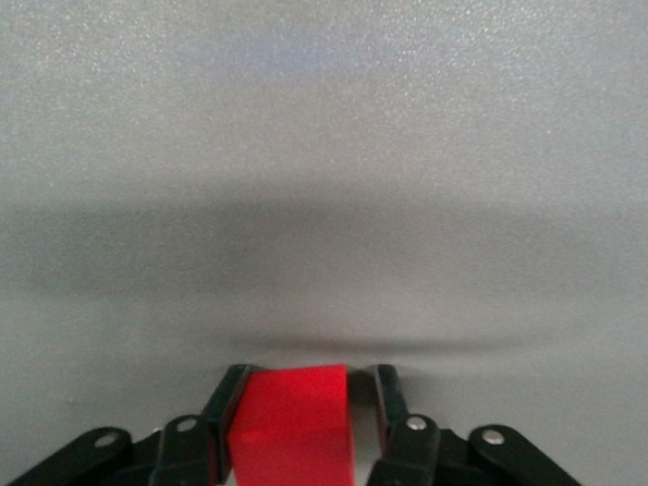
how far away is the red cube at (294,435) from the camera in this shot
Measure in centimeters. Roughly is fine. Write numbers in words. twelve centimetres
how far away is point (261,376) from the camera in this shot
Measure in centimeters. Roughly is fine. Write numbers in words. fifteen centimetres
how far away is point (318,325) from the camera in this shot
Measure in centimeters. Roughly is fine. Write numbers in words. fifteen centimetres
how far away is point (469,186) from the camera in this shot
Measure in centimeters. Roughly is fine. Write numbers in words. fourteen centimetres
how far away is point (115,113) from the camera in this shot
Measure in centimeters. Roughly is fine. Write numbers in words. thirteen centimetres
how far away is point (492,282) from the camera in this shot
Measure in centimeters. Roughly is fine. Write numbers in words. fifteen centimetres
